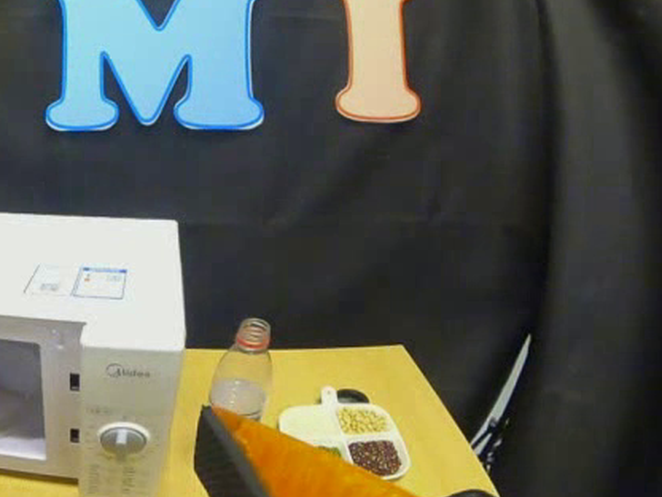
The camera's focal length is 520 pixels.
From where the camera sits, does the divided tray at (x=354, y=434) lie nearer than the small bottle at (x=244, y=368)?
No
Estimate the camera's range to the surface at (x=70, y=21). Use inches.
About 24.7 in
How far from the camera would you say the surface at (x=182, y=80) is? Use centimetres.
About 73.1 cm
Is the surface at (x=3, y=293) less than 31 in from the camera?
Yes
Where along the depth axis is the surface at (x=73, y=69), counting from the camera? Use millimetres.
About 652 mm
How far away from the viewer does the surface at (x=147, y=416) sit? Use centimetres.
About 39.3 cm
